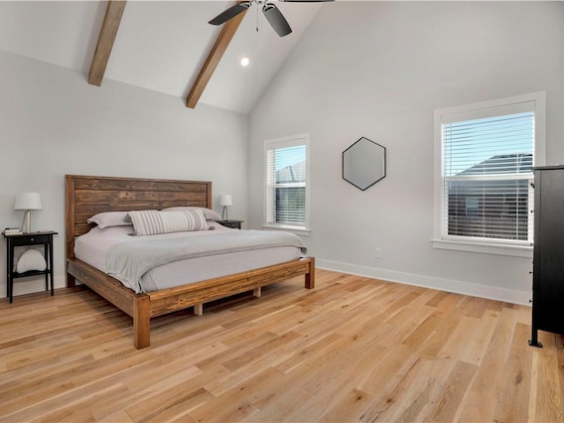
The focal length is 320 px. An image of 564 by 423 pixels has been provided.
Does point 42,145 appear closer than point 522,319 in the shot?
No

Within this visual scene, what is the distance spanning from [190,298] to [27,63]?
10.9 ft

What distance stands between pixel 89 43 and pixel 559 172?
4822 millimetres

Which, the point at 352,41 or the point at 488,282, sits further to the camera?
the point at 352,41

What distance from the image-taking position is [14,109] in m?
3.50

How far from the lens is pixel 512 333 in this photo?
2624mm

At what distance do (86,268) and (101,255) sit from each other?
0.39m

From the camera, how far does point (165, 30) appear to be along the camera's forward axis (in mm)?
4040

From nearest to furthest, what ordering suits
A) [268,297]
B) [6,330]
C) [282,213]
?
[6,330] → [268,297] → [282,213]

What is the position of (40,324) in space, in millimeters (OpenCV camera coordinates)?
(-2093, 975, 2735)

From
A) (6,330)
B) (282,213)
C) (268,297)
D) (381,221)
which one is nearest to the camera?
(6,330)

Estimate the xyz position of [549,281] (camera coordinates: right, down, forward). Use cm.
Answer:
(195, 51, 237)

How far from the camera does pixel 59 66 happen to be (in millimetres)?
3802

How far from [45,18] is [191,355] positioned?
3.78 metres

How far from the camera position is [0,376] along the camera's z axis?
191 centimetres

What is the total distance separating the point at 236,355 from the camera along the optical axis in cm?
220

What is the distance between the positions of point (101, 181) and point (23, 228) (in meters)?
1.00

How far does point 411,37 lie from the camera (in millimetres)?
3993

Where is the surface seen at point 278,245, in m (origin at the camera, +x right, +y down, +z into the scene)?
(-0.04, 0.38, 3.59)

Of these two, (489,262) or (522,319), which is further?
(489,262)

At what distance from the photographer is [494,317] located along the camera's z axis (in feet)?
9.71

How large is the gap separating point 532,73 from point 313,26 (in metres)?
3.04

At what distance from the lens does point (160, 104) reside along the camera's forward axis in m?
4.77
